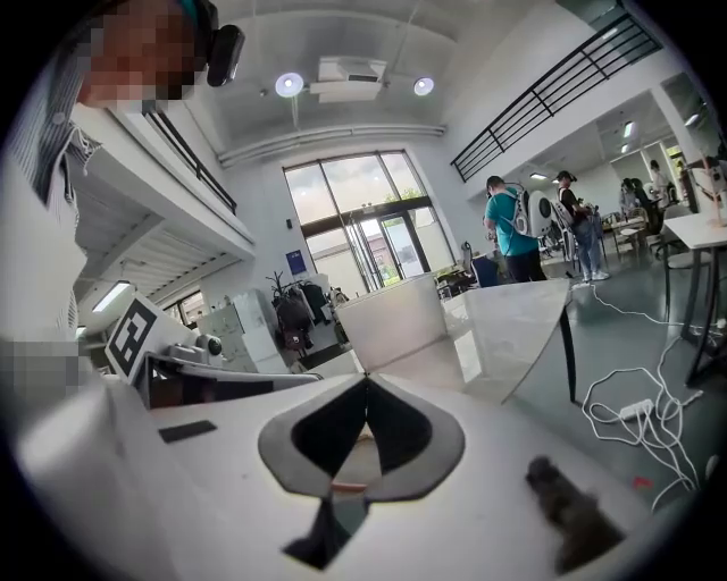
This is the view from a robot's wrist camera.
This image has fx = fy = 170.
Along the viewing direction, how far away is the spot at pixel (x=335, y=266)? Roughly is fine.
3.7 m.
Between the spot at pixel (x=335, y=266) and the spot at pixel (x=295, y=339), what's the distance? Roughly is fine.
1.8 m.
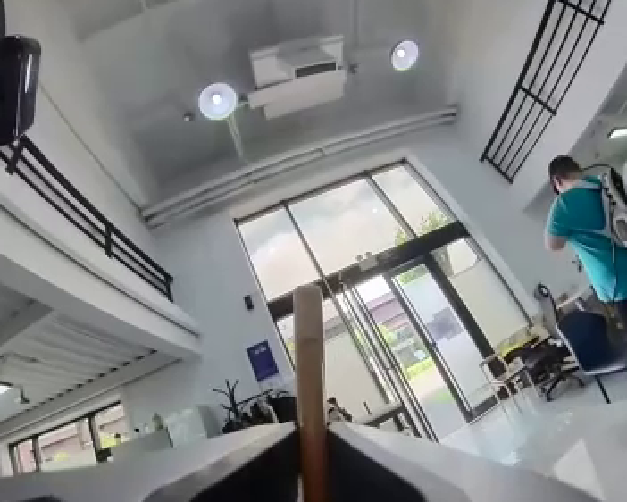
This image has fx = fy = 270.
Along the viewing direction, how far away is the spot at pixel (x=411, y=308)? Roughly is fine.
3.6 m.
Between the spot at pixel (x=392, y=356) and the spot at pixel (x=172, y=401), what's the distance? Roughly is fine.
2.8 m.
